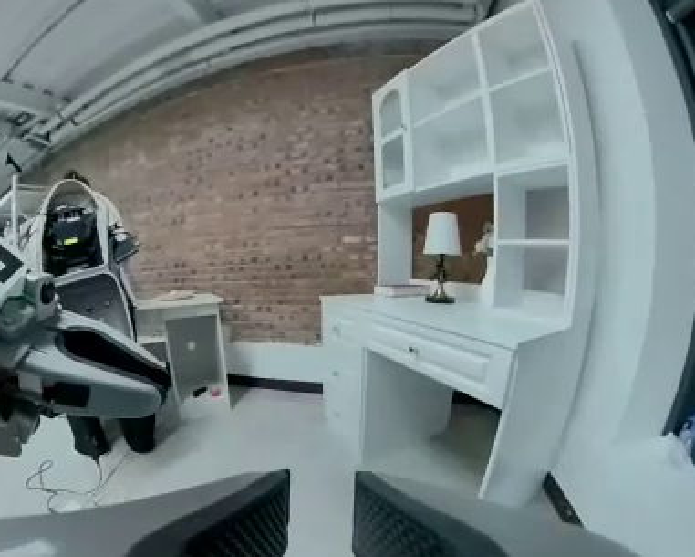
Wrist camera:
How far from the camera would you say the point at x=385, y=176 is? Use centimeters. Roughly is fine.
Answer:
143 cm
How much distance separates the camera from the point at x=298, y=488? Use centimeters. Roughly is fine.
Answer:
89 cm
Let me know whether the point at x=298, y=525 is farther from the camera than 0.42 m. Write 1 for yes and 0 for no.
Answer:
1
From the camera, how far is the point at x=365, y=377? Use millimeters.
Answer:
1030 mm
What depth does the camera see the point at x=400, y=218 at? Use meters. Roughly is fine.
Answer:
1.56 m
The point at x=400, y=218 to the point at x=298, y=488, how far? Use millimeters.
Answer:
1432 mm
